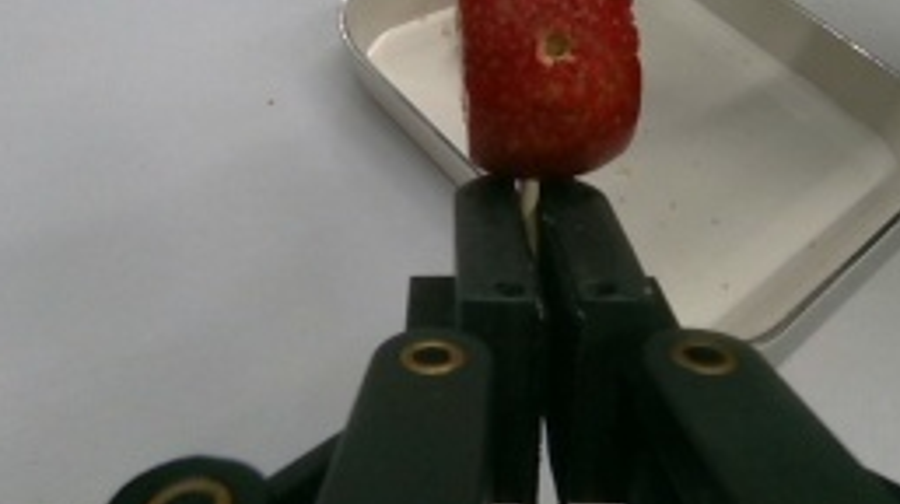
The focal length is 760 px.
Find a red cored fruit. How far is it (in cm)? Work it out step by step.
Pixel: (551, 40)
Endpoints: (465, 56), (636, 44)
Size in pixels = sqrt((636 - 465)^2 + (56 - 44)^2) = 171 px
Physical size: about 2.1 cm
Distance from the camera = focal length * physical size / size in pixels = 760 * 2.1 / 171 = 9.3 cm
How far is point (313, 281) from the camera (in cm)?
17.8
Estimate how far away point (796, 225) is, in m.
0.215
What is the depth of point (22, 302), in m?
0.162
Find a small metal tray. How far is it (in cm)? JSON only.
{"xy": [786, 159], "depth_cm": 23.2}
